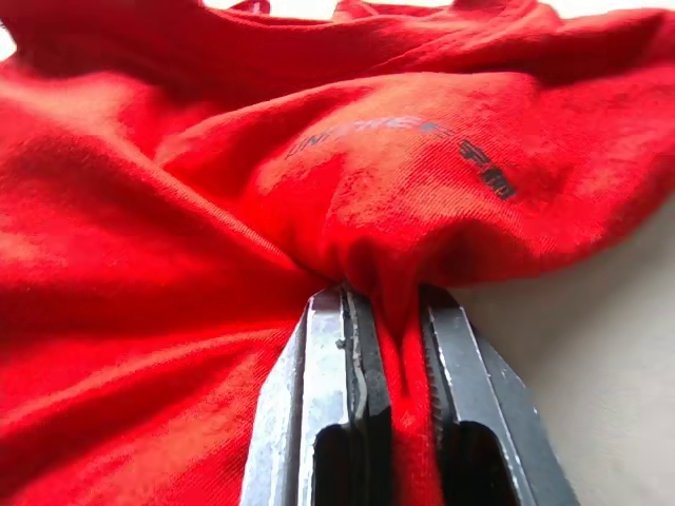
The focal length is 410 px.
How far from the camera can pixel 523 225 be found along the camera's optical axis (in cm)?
8.5

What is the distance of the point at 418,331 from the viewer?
0.072m

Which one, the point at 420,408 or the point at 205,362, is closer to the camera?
the point at 420,408

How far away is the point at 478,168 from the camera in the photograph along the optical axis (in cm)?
8.4

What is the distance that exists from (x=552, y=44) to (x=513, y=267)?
7.8 cm

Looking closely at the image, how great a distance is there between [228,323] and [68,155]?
0.062 metres

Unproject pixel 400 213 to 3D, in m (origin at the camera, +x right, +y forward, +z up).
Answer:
(0.011, 0.072, 0.007)

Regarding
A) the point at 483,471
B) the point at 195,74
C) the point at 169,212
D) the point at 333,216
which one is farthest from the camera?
the point at 195,74

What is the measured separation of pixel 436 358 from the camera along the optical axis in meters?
0.067

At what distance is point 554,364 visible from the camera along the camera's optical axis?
0.299ft

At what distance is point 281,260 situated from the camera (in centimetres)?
9.8

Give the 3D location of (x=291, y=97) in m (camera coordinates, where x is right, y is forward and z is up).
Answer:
(-0.014, 0.124, 0.047)

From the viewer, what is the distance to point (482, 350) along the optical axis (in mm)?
67

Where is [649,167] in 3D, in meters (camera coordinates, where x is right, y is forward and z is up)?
(0.074, 0.096, 0.020)

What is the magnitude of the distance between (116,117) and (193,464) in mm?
102

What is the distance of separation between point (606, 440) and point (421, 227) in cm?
5.8

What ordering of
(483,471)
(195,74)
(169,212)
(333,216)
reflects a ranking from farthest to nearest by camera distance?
(195,74)
(169,212)
(333,216)
(483,471)

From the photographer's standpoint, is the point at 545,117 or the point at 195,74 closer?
the point at 545,117

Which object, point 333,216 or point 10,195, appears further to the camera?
point 10,195

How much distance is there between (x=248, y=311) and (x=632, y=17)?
134 millimetres

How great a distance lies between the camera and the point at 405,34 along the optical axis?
13.6cm

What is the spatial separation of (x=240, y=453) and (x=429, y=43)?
0.421 feet

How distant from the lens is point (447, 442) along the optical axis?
0.195 feet
